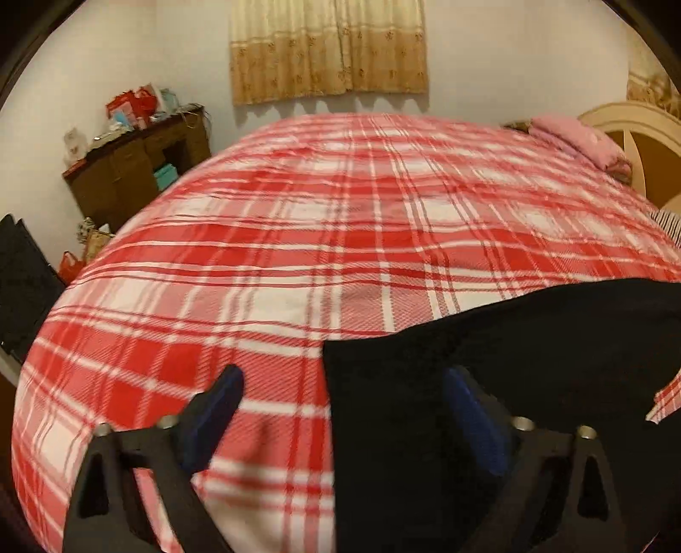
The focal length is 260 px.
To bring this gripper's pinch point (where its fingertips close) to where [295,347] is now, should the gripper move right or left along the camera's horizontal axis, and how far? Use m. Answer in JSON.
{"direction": "left", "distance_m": 0.031}

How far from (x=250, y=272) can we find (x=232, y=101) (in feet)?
7.048

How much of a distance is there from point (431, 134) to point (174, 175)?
5.809 ft

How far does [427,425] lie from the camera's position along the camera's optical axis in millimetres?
122

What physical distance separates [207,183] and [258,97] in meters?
1.848

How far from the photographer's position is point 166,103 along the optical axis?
1361 mm

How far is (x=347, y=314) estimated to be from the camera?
0.190 meters

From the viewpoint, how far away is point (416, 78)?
4.627 ft

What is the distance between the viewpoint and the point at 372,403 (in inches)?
5.25

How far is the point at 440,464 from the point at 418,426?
0.025m

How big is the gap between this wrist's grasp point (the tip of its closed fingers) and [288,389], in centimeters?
4.3

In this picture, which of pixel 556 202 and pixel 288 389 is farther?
pixel 556 202

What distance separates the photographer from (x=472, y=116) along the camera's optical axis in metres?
1.592

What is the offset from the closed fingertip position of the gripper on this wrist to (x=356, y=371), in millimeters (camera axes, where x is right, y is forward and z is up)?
(8, 17, -10)

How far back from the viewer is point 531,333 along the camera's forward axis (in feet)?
0.504

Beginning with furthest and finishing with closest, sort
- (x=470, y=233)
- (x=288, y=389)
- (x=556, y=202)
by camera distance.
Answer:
1. (x=556, y=202)
2. (x=470, y=233)
3. (x=288, y=389)

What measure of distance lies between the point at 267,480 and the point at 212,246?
0.743 feet

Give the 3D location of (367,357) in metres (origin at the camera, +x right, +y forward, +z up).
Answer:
(0.015, 0.153, -0.038)

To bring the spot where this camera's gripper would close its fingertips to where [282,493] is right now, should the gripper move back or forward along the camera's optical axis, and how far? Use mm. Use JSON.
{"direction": "back", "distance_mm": 27}

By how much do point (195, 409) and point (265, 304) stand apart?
4.95 inches

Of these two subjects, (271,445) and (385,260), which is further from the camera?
(385,260)

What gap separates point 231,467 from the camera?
0.110 metres

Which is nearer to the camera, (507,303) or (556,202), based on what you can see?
(507,303)

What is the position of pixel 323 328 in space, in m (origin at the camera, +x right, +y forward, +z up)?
(-0.013, 0.181, -0.024)

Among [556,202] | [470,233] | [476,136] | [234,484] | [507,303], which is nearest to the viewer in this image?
[234,484]

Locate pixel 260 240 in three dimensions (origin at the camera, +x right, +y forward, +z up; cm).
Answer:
(-8.4, 25.7, 5.5)

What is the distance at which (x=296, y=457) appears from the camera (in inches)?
4.67
